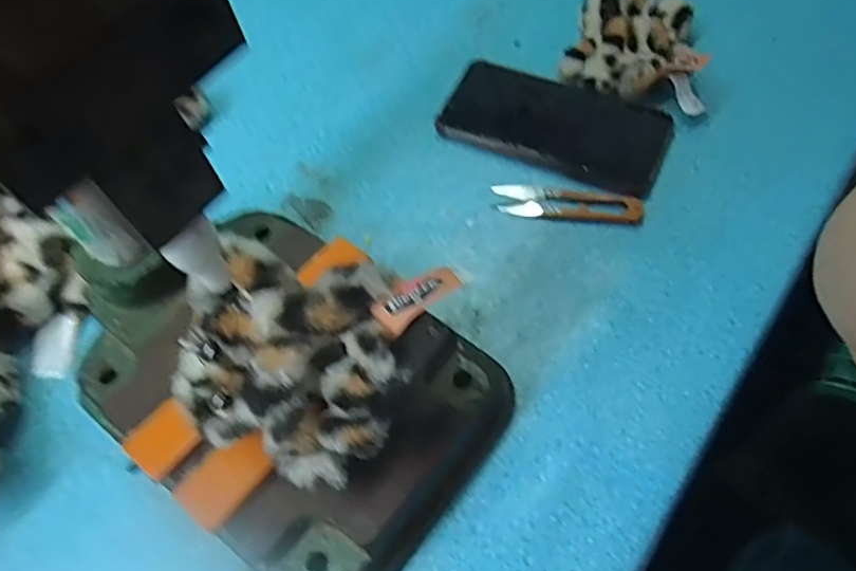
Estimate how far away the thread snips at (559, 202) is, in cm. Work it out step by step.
Edge pixels: (497, 198), (644, 213)
Real span parallel to the image plane ≈ 10.5 cm
Span in the image = sqrt((644 - 497)^2 + (213 - 198)^2) = 148 px
Focal length ≈ 640 px
Depth = focal length * real span / span in the image = 640 * 10.5 / 148 = 45.4 cm
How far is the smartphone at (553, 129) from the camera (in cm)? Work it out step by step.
Edge pixels: (452, 91), (663, 163)
Real span parallel to the image plane ≈ 16.8 cm
Span in the image = sqrt((663 - 452)^2 + (163 - 91)^2) = 223 px
Depth = focal length * real span / span in the image = 640 * 16.8 / 223 = 48.2 cm
